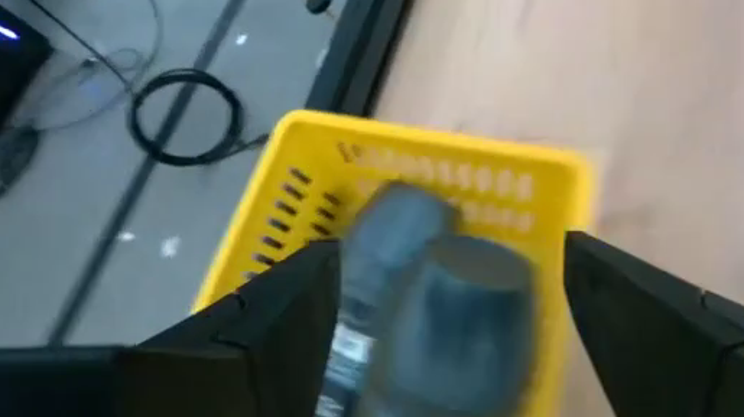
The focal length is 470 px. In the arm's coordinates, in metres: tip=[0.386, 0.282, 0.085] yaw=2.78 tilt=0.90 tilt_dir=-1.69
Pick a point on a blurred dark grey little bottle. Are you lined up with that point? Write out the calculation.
Blurred dark grey little bottle: at (431, 292)
Where the gripper would land if lowered straight down: (461, 267)
Error right in the picture ≈ -0.009 m
Error up in the picture ≈ -0.005 m
Picture right, in the arm's axes = (cos(yaw), sin(yaw)) = (cos(2.78), sin(2.78)) = (-0.935, 0.354)
Picture up, in the arm's axes = (-sin(yaw), cos(yaw)) = (-0.354, -0.935)
Move = error right * picture right + error up * picture up = -0.009 * (-0.935, 0.354) + (-0.005) * (-0.354, -0.935) = (0.010, 0.001) m
Target = tip + move = (0.386, 0.282) + (0.010, 0.001) = (0.396, 0.283) m
Distance to move = sqrt(0.010^2 + 0.001^2) = 0.010 m
Lined up (within 0.02 m)? 0.010 < 0.02, so yes
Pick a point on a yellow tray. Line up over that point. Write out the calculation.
Yellow tray: at (301, 162)
Where the gripper would land if lowered straight down: (461, 267)
Error right in the picture ≈ -0.060 m
Error up in the picture ≈ 0.050 m
Picture right, in the arm's axes = (cos(yaw), sin(yaw)) = (cos(2.78), sin(2.78)) = (-0.935, 0.354)
Picture up, in the arm's axes = (-sin(yaw), cos(yaw)) = (-0.354, -0.935)
Move = error right * picture right + error up * picture up = -0.060 * (-0.935, 0.354) + 0.050 * (-0.354, -0.935) = (0.038, -0.068) m
Target = tip + move = (0.386, 0.282) + (0.038, -0.068) = (0.424, 0.214) m
Distance to move = sqrt(0.038^2 + (-0.068)^2) = 0.078 m
Lined up to begin with (within 0.02 m)? 0.078 >= 0.02, so no
